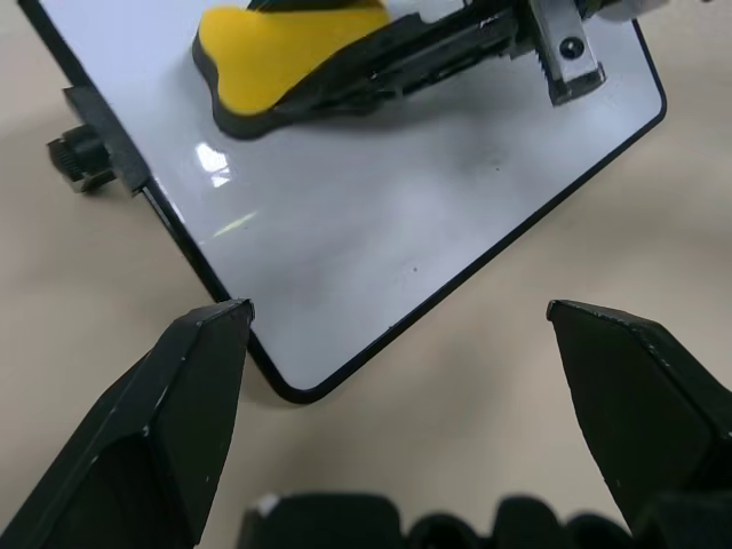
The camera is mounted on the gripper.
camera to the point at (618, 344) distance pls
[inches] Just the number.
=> 3
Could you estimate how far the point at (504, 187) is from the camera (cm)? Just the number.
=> 20
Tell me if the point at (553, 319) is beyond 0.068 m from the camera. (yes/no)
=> Yes
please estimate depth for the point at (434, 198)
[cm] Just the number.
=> 18
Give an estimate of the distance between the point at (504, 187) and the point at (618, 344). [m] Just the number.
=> 0.13
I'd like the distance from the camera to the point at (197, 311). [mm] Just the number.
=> 89
